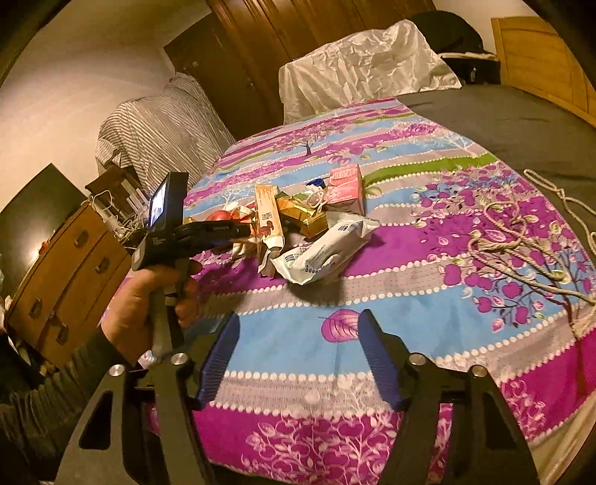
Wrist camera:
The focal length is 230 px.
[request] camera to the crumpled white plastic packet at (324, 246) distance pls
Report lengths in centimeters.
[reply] 25.8 cm.
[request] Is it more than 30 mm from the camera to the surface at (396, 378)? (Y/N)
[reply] Y.
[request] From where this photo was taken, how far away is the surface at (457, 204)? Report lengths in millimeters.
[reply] 275 mm.
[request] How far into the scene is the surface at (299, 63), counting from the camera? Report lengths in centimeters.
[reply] 114.1 cm.
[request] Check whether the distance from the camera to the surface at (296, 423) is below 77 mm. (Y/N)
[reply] N.
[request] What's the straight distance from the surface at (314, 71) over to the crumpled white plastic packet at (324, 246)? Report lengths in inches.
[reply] 59.1 in.
